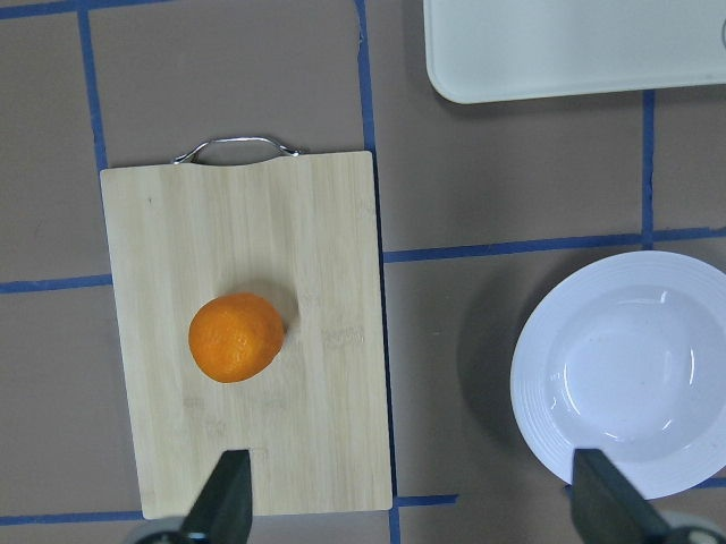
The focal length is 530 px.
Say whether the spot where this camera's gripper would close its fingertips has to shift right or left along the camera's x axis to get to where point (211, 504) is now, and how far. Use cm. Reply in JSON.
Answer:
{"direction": "left", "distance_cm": 4.7}

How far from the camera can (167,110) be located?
466 mm

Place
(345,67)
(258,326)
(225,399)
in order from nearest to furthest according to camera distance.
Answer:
(258,326) → (345,67) → (225,399)

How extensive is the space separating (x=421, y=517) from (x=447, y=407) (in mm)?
115

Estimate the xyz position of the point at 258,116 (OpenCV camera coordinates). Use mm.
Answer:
(-95, -140, 464)

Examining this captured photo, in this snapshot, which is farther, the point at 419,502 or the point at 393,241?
the point at 419,502

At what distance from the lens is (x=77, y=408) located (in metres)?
0.511

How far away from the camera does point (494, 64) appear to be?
447 mm

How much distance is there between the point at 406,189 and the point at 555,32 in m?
0.180

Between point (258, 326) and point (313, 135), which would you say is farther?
point (313, 135)

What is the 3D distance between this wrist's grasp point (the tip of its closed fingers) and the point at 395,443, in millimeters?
359

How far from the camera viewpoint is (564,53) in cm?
44.4

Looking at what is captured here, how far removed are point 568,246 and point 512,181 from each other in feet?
0.256

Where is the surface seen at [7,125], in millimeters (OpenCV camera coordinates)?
(-324, -135, 473)

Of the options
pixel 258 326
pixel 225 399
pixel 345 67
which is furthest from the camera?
pixel 225 399

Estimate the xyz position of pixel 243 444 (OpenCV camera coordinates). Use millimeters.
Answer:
(-117, 163, 502)

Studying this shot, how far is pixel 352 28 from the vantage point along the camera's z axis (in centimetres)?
45.1

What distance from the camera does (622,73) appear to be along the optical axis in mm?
445

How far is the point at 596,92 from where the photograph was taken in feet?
1.459

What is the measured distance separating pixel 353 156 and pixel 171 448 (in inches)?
12.80

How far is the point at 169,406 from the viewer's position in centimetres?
50.0

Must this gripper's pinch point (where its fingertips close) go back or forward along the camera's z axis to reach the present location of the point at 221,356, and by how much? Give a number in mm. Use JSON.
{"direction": "forward", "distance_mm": 256}

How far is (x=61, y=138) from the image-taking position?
47.3cm

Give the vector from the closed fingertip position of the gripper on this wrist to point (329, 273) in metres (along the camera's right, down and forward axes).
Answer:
(-0.046, -0.058, 0.318)

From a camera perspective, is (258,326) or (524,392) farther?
(524,392)

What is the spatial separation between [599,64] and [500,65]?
0.083m

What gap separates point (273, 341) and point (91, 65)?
29.3 cm
